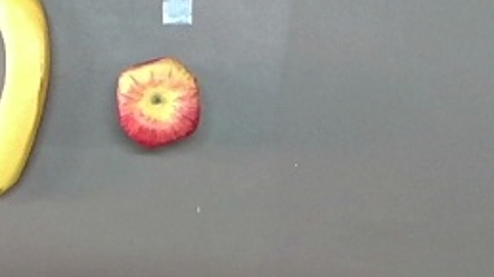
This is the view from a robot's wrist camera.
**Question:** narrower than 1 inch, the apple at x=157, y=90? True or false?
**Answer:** false

